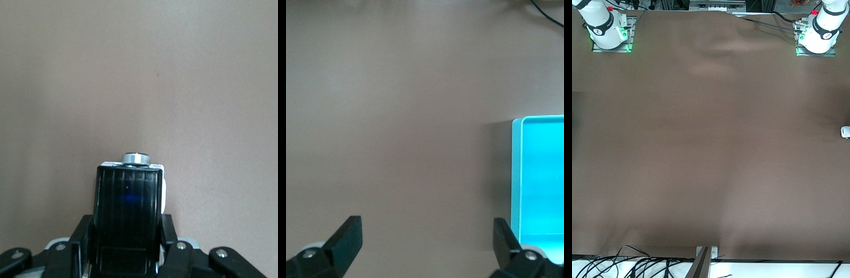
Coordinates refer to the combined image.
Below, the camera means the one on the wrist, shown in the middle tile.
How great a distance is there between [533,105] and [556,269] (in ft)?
1.59

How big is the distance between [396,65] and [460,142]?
240 millimetres

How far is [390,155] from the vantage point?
0.57 m

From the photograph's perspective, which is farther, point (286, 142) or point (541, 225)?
point (286, 142)

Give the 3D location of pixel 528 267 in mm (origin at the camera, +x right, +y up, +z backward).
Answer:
(44, -55, -92)

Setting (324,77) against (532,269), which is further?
(324,77)

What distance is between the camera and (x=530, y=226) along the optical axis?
55.1 centimetres

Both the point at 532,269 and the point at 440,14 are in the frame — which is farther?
the point at 440,14

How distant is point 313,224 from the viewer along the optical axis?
2.008ft

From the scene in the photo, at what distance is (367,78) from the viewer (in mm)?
549

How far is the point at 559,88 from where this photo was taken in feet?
1.65

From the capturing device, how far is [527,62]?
0.50 m

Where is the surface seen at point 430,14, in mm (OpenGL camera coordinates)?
(13, 288, -516)

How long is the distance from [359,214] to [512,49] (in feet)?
1.83

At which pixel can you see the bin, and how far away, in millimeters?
[517,180], 473 millimeters

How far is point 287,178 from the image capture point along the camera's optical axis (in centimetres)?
60.3

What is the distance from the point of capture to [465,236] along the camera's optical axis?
0.57m

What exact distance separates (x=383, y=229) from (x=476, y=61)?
484 mm
